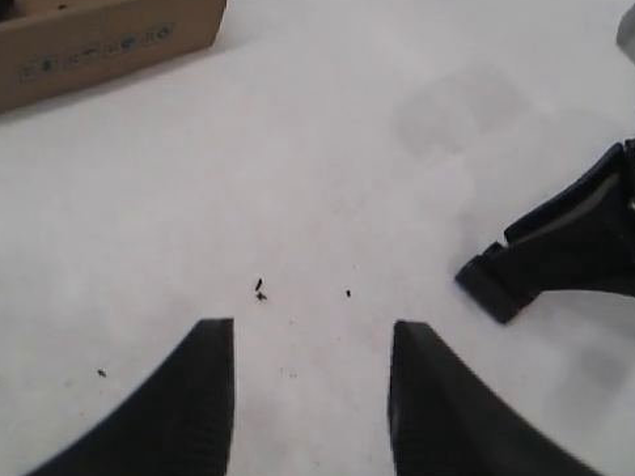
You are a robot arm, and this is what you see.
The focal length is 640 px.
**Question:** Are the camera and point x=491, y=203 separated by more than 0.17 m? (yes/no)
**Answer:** yes

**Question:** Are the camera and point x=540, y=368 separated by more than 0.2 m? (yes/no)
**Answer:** yes

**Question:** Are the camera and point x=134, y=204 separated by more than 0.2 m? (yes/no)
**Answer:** yes

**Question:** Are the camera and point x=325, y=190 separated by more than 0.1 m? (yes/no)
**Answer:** yes

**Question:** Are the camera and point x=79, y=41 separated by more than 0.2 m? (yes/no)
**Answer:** yes

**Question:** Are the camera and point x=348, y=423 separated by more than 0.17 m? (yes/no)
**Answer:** yes

